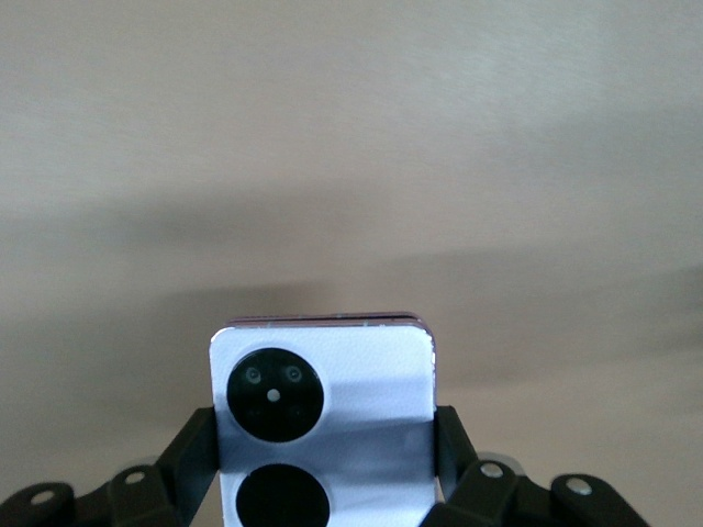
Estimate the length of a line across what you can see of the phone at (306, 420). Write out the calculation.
Actual size ≈ 6.9 cm
Endpoints: (217, 421), (432, 419)
Apparent size = √((432 - 217)² + (421 - 419)²) = 215 px
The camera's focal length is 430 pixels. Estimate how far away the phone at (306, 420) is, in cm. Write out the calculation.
Depth = focal length · actual size / apparent size = 430 · 6.9 / 215 = 13.8 cm
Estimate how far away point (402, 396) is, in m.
0.134
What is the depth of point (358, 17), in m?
0.215
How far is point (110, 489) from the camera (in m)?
0.104
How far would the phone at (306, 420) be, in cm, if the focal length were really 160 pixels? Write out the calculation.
Depth = focal length · actual size / apparent size = 160 · 6.9 / 215 = 5.1 cm
